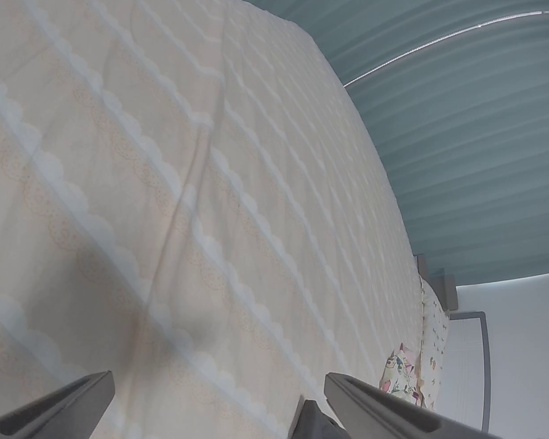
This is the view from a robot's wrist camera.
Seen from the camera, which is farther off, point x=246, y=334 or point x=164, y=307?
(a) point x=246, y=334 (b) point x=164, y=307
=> a
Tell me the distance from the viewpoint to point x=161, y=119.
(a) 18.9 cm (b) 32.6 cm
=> a
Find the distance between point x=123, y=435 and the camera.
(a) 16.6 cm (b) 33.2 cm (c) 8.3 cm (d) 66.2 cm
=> c
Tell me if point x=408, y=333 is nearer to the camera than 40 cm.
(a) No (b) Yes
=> a
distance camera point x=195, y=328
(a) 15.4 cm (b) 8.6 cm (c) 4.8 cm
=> a
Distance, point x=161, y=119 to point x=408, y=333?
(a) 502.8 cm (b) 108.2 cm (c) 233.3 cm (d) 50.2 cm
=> b
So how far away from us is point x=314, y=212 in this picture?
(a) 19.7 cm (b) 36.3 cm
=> b
